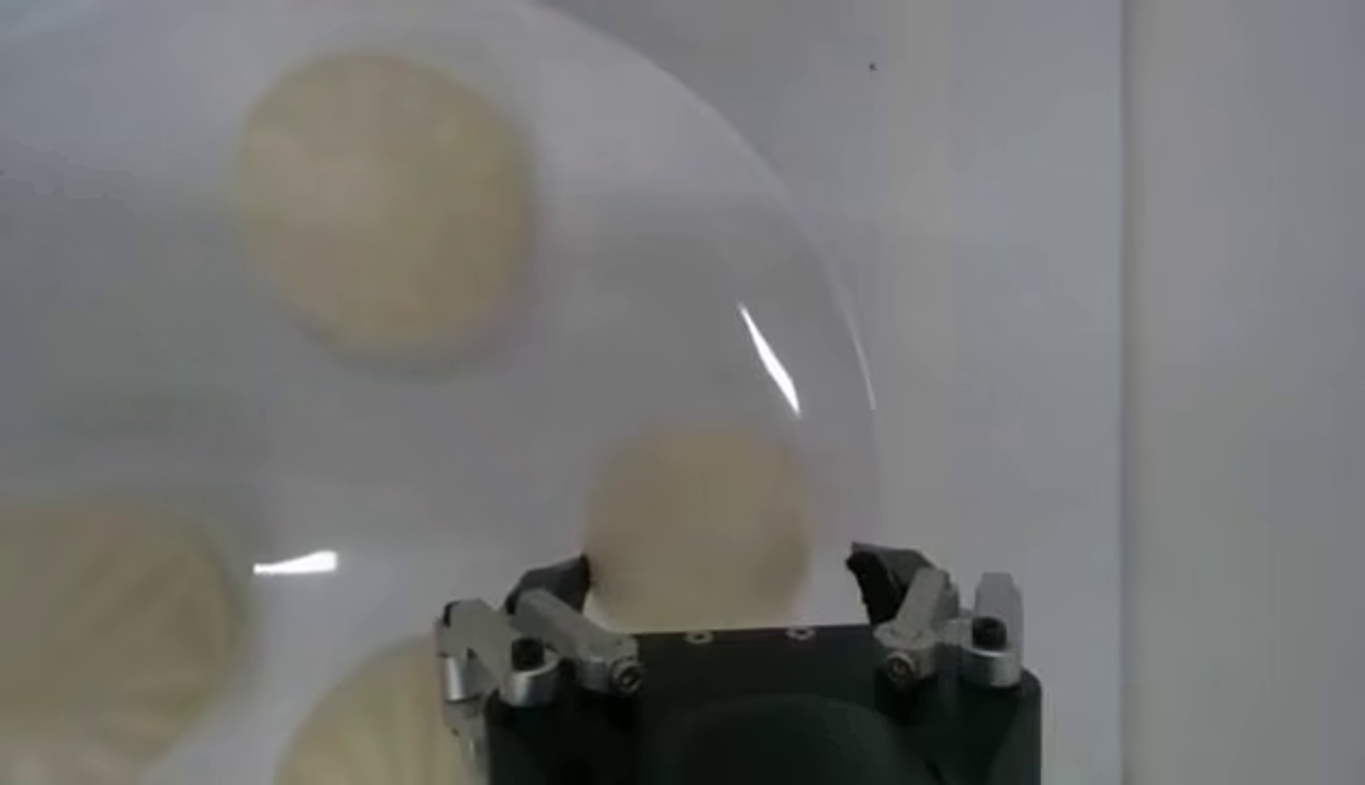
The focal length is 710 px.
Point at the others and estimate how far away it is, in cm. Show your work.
Position in the image: (387, 203)
Edges: (353, 352), (412, 59)
Apparent size = sqrt((412 - 353)^2 + (352 - 59)^2) = 299 px
Actual size ≈ 9.2 cm
Distance from the camera = focal length * actual size / apparent size = 710 * 9.2 / 299 = 21.8 cm
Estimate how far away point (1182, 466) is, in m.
0.331
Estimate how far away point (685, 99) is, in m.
0.257
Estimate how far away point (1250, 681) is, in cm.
30.6
